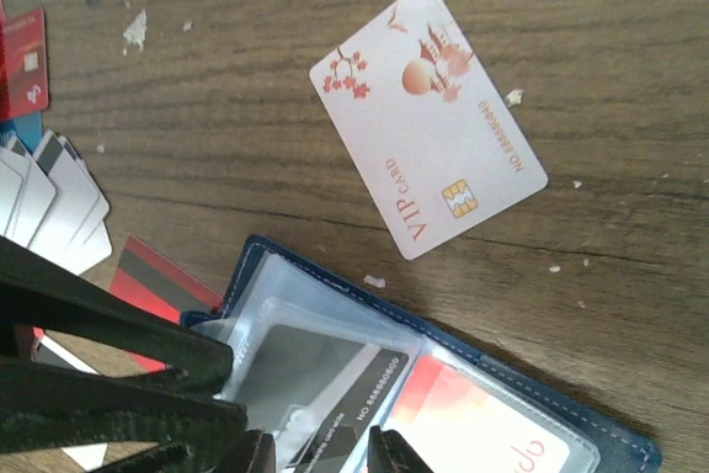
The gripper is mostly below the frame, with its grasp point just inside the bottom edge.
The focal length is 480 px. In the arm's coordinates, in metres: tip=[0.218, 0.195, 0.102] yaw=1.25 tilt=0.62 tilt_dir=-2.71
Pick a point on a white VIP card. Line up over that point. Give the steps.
White VIP card: pixel (442, 155)
Going straight down, the gripper lands at: (421, 385)
Offset right in the image ≈ 0.006 m
Offset up in the image ≈ 0.080 m
Image right, in the arm's axes = (cos(yaw), sin(yaw)) = (cos(1.25), sin(1.25)) = (0.315, 0.949)
Image up, in the arm's axes = (-sin(yaw), cos(yaw)) = (-0.949, 0.315)
Move = offset right × image right + offset up × image up = 0.006 × (0.315, 0.949) + 0.080 × (-0.949, 0.315) = (-0.074, 0.031) m
Goal = tip + move = (0.218, 0.195) + (-0.074, 0.031) = (0.144, 0.226) m
Length of the move = √((-0.074)² + 0.031²) = 0.080 m
Lined up to begin with (within 0.02 m)? 0.080 ≥ 0.02, so no
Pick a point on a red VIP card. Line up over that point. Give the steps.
Red VIP card: pixel (21, 95)
Going straight down, the gripper lands at: (421, 385)
Offset right in the image ≈ -0.223 m
Offset up in the image ≈ 0.140 m
Image right, in the arm's axes = (cos(yaw), sin(yaw)) = (cos(1.25), sin(1.25)) = (0.315, 0.949)
Image up, in the arm's axes = (-sin(yaw), cos(yaw)) = (-0.949, 0.315)
Move = offset right × image right + offset up × image up = -0.223 × (0.315, 0.949) + 0.140 × (-0.949, 0.315) = (-0.203, -0.168) m
Goal = tip + move = (0.218, 0.195) + (-0.203, -0.168) = (0.015, 0.027) m
Length of the move = √((-0.203)² + (-0.168)²) = 0.264 m
Lined up to begin with (within 0.02 m)? 0.264 ≥ 0.02, so no
